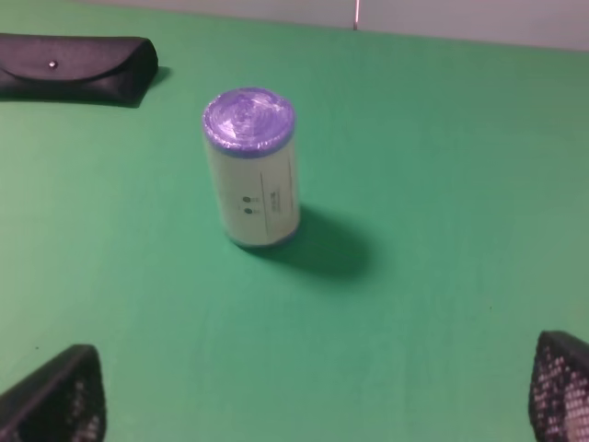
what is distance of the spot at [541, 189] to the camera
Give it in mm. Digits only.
499

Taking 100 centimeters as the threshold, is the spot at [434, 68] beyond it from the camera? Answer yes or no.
no

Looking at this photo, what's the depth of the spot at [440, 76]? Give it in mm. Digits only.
611

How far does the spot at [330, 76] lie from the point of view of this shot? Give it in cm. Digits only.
61.4

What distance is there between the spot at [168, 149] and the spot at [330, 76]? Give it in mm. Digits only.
198

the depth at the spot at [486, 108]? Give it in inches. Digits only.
22.6

